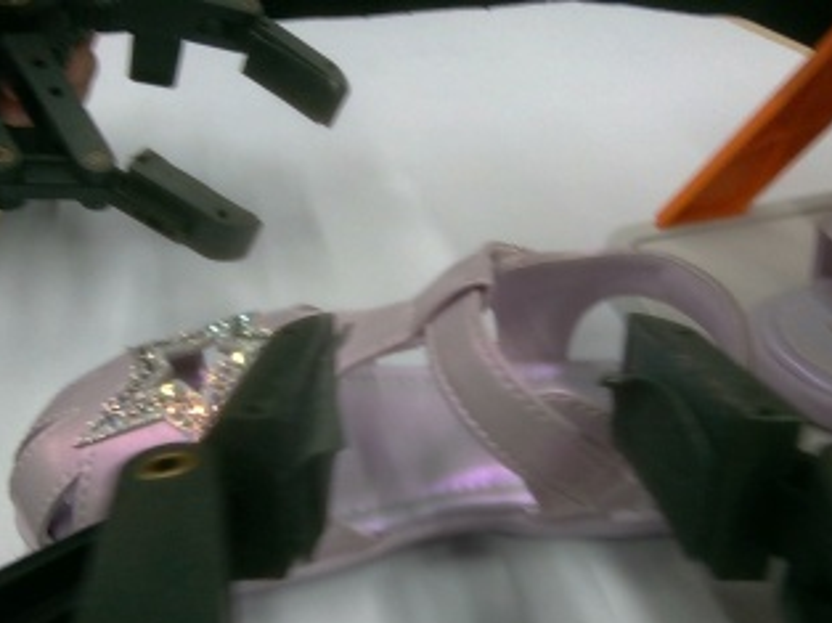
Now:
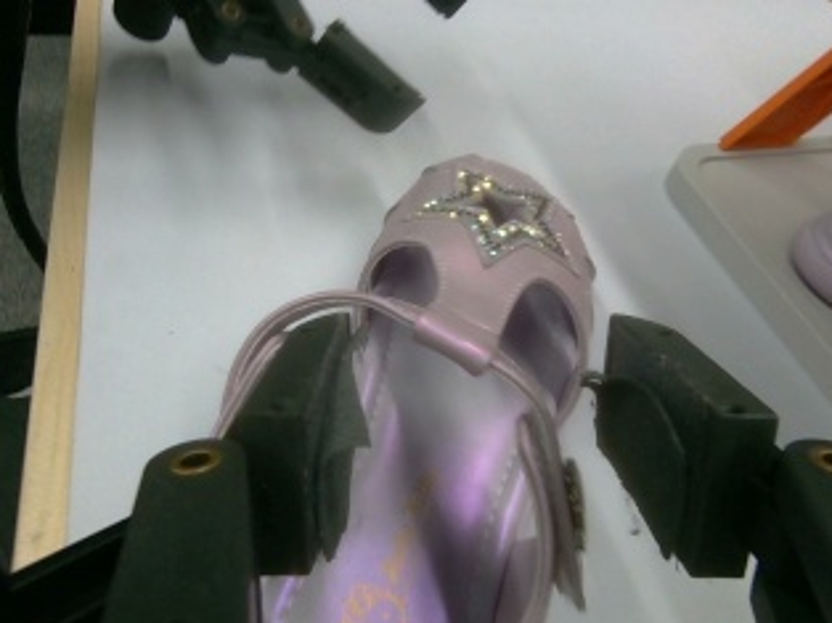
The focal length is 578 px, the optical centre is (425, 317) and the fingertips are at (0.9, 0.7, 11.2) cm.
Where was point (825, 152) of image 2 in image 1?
[785, 217]
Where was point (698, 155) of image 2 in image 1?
[629, 237]
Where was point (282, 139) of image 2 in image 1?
[152, 273]
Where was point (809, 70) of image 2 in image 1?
[741, 132]
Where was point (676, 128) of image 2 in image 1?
[614, 206]
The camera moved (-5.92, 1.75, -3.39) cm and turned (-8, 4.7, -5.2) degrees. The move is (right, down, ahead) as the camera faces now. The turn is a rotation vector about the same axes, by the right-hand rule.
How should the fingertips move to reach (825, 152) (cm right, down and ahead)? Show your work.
In image 1: (785, 217)
Lens distortion: small
Without the rotation = (785, 217) rotated by (8, -4.7, 5.2) degrees = (743, 169)
Shift in x = 743 - 825 = -82 px
Pixels from centre = 743 - 425 = 318 px
Depth = (focal length * move right - pixels from centre * move ahead) / shift = (578 * (-5.92) - 318 * (-3.39)) / (-82) = (-3421.76 - (-1078.02)) / (-82) = -2343.74 / (-82) = 28.6 cm
Right of the camera ~ 20.0 cm
Down from the camera ~ -8.2 cm
From the fingertips = (right, down, depth) - fingertips = (20.0, -8.2, 28.6) - (0.9, 0.7, 11.2) = (19.1, -8.9, 17.4) cm
If I closed now, would that point be between the fingertips? no
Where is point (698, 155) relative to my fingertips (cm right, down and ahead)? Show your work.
In image 1: (629, 237)
Lens distortion: small
Without the rotation = (629, 237) rotated by (8, -4.7, 5.2) degrees = (592, 173)
Shift in x = 592 - 698 = -106 px
Pixels from centre = 592 - 425 = 167 px
Depth = (focal length * move right - pixels from centre * move ahead) / shift = (578 * (-5.92) - 167 * (-3.39)) / (-106) = (-3421.76 - (-566.13)) / (-106) = -2855.63 / (-106) = 26.9 cm
Right of the camera = (x - centre x) * depth / focal length = (698 - 425) * 26.9 / 578 = 12.7 cm
Down from the camera = (y - centre y) * depth / focal length = (155 - 317) * 26.9 / 578 = -7.5 cm
From the fingertips = (right, down, depth) - fingertips = (12.7, -7.5, 26.9) - (0.9, 0.7, 11.2) = (11.8, -8.2, 15.7) cm
If I closed now, would that point be between the fingertips? no
